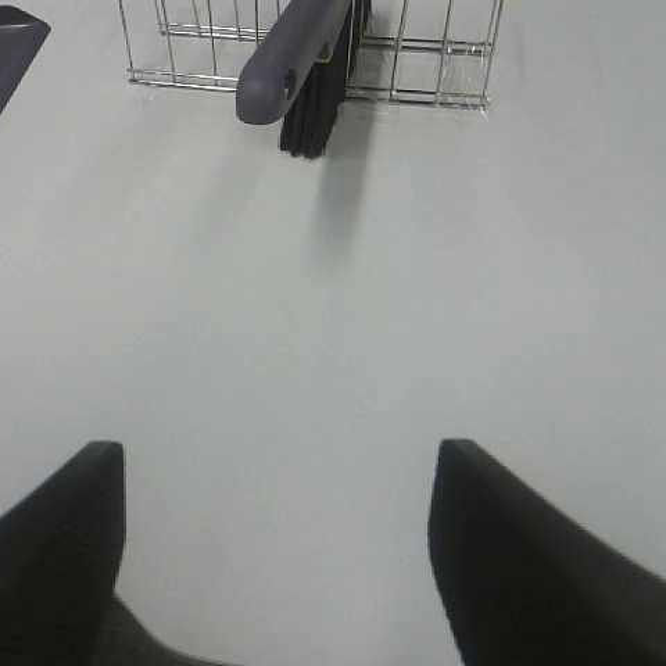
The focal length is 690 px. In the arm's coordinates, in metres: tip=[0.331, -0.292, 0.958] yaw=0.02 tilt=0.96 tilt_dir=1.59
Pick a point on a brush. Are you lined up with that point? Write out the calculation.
Brush: at (297, 56)
Going straight down, the gripper lands: below the picture
Error right in the picture ≈ 0.014 m
Error up in the picture ≈ 0.272 m
Picture right, in the arm's axes = (cos(yaw), sin(yaw)) = (cos(0.02), sin(0.02)) = (1.000, 0.020)
Picture up, in the arm's axes = (-sin(yaw), cos(yaw)) = (-0.020, 1.000)
Move = error right × picture right + error up × picture up = 0.014 × (1.000, 0.020) + 0.272 × (-0.020, 1.000) = (0.009, 0.272) m
New position = tip + move = (0.331, -0.292) + (0.009, 0.272) = (0.340, -0.020) m
Distance to move = √(0.009² + 0.272²) = 0.272 m
Lined up (within 0.02 m)? 0.272 ≥ 0.02, so no
